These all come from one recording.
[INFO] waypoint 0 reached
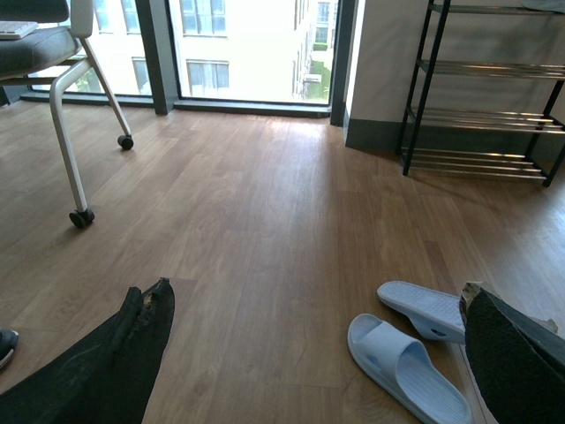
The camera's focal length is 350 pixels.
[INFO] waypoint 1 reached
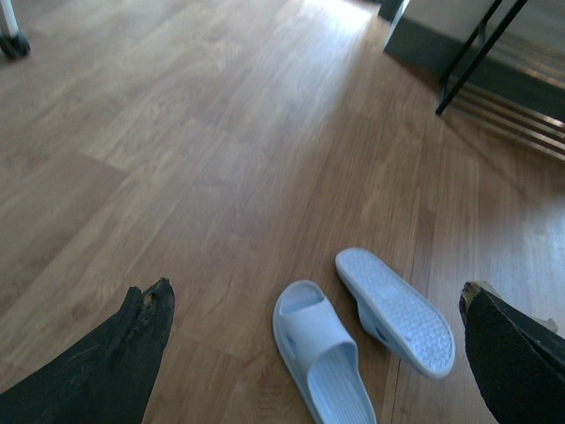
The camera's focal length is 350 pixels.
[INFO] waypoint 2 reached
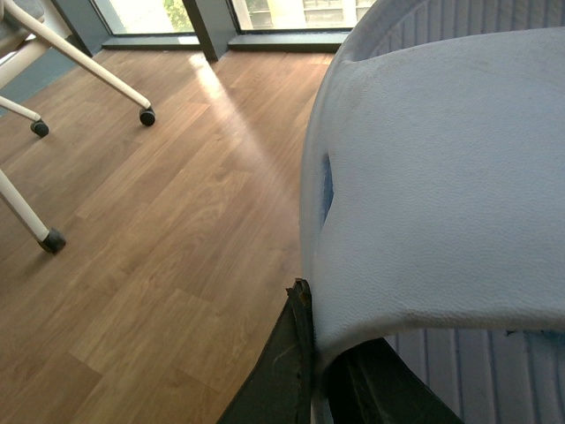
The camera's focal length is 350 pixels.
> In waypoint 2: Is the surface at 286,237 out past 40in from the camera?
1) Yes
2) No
2
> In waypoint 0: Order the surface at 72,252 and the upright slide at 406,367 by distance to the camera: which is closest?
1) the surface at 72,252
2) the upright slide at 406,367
2
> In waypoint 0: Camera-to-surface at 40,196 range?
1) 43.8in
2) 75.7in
1
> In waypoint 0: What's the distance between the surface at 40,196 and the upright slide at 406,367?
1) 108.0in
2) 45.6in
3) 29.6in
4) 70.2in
2
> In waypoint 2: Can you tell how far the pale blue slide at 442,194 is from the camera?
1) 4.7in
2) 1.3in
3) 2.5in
3
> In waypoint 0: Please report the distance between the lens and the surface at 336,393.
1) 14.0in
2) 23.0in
2
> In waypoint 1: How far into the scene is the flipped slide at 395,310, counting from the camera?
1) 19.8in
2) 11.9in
1
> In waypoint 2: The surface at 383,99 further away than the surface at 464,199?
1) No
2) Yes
2
